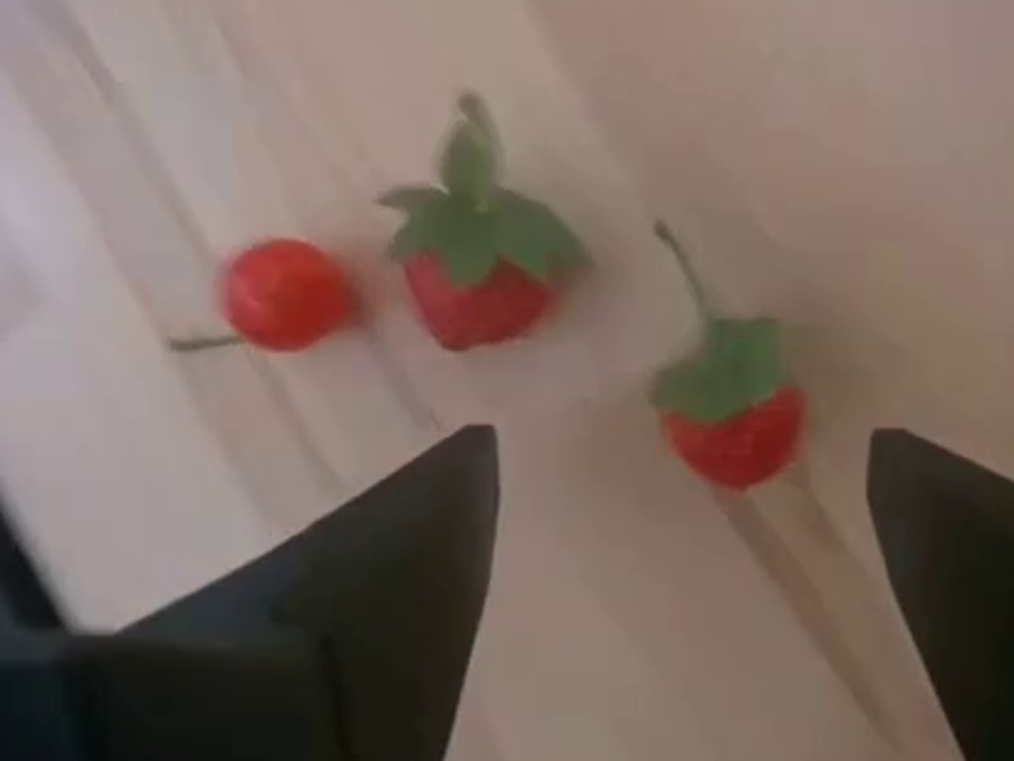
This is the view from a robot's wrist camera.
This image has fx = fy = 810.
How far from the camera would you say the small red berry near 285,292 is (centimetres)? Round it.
16
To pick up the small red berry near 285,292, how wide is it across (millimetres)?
25
